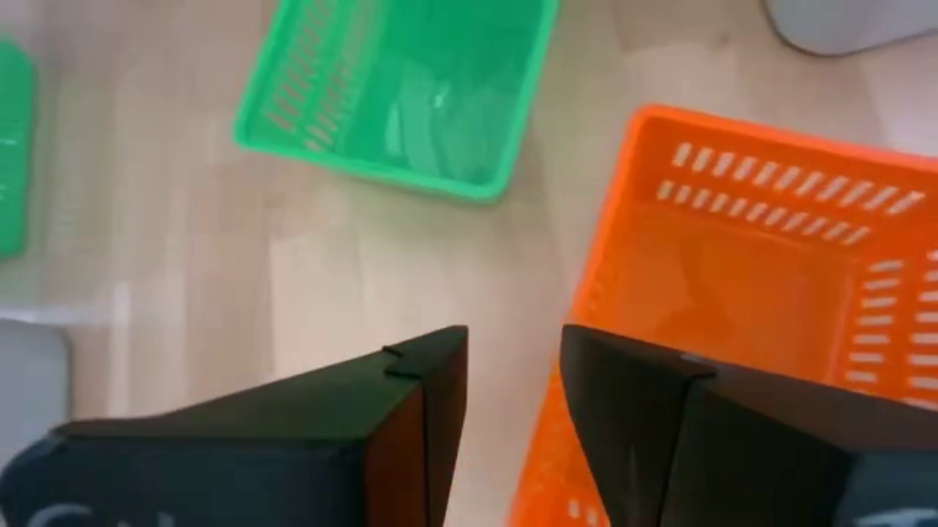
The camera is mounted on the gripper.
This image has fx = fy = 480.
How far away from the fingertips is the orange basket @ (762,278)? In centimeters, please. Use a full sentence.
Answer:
From the end effector fingertips to the orange basket @ (762,278) it is 13.6 cm.
